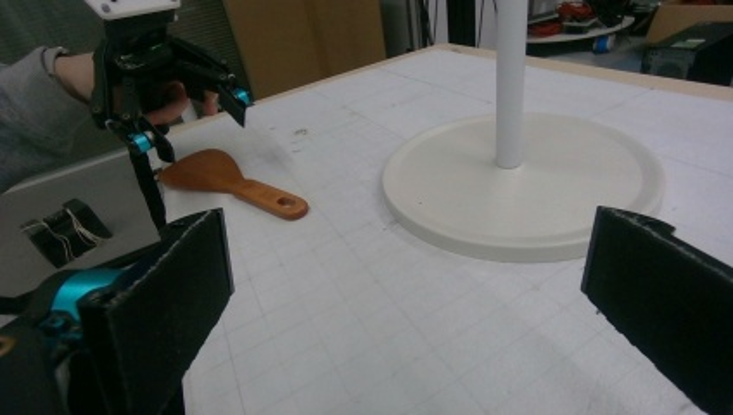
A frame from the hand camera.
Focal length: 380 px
**in the picture how much farther away point x=173, y=66 is than point x=505, y=208
[A] 9.7cm [B] 5.2cm**
A

**in the picture how much farther away point x=47, y=28 is than the spatula located at x=225, y=178
[A] 180.6cm [B] 351.4cm [C] 92.8cm [D] 47.7cm**
A

**in the picture how much farther away point x=500, y=76 is than point x=526, y=334
[A] 7.7cm [B] 5.0cm**
A

**in the picture how much farther away point x=356, y=45 is than point x=109, y=47
[A] 338.8cm [B] 176.3cm**
B

